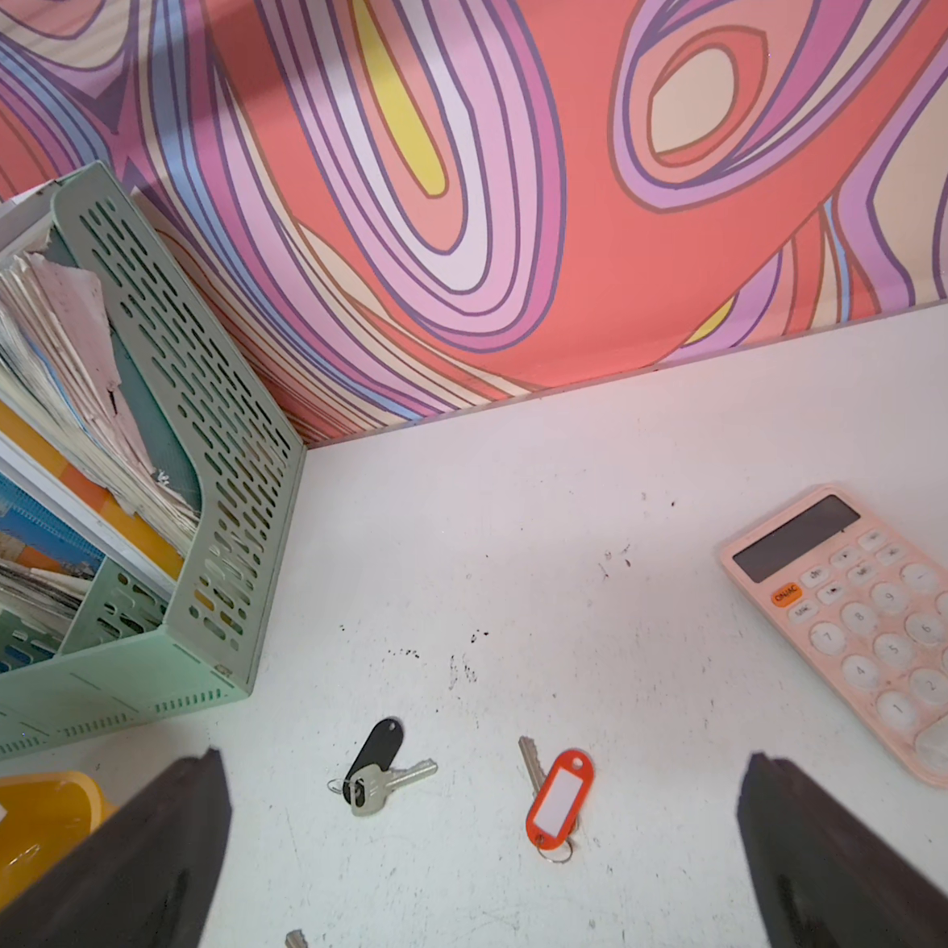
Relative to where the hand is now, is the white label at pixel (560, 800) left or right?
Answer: right
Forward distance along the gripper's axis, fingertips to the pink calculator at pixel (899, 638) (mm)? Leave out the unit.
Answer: 154
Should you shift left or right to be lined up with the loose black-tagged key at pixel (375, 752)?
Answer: left
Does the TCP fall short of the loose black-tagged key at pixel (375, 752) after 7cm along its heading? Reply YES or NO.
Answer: YES
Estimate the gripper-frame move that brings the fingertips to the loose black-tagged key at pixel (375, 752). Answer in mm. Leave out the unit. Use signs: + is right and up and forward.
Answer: (-75, -202, 169)
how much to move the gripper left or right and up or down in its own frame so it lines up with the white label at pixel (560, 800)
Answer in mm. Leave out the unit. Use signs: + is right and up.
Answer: (35, -181)
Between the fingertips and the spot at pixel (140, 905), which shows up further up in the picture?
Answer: the fingertips
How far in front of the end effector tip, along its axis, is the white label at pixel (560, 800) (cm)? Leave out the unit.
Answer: 12.5
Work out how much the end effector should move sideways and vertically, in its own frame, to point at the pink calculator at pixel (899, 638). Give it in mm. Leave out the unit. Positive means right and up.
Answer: (207, -103)
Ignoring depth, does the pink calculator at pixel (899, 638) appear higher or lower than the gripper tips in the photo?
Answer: higher
